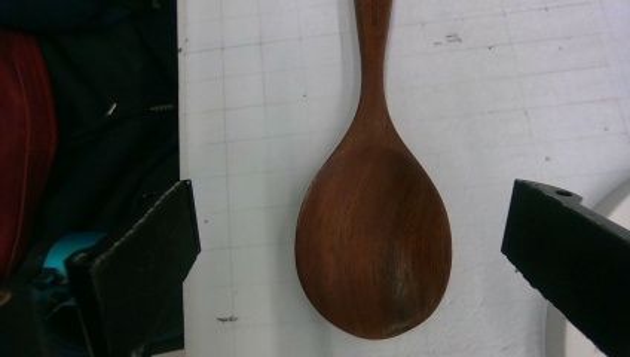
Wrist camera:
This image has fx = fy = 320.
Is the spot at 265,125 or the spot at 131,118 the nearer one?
the spot at 265,125
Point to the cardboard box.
I don't see the cardboard box anywhere in the frame.
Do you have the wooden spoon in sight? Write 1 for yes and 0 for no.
1
